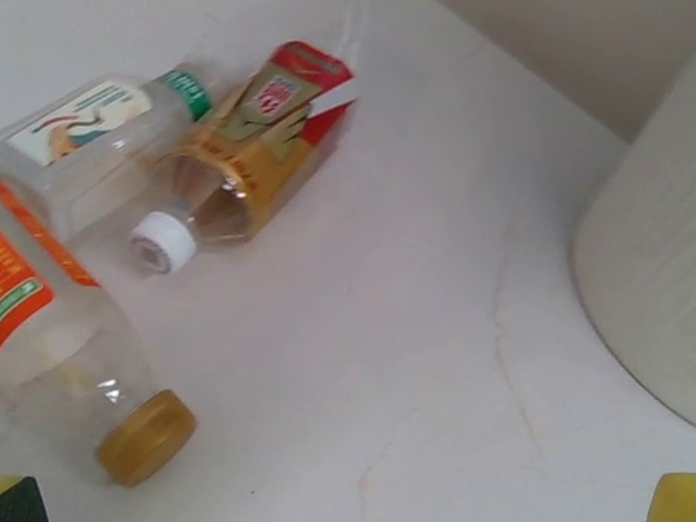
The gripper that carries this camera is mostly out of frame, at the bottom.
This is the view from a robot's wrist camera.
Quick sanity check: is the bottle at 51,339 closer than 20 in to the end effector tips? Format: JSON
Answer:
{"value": true}
